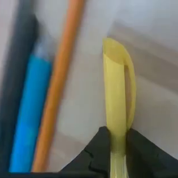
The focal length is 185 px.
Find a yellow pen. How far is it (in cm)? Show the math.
Pixel: (116, 85)
Edge pixels: (106, 120), (133, 119)
Apparent size = √((133 - 106)² + (120 - 119)²) = 27 px
Actual size ≈ 1.5 cm
Depth = focal length · actual size / apparent size = 185 · 1.5 / 27 = 10.3 cm
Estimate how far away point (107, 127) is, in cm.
10.5
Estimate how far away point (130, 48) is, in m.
0.10
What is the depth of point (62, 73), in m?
0.11
